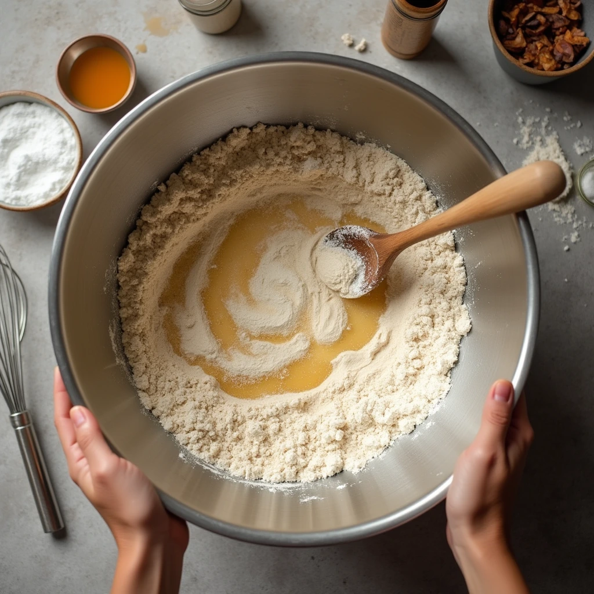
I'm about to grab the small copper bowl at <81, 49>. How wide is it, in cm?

7.4

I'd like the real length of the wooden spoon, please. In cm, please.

18.6

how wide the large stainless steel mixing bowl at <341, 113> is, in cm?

40.5

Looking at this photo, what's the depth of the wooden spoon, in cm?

55.3

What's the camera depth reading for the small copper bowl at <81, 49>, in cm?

65.5

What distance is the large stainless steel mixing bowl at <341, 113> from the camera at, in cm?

63.4

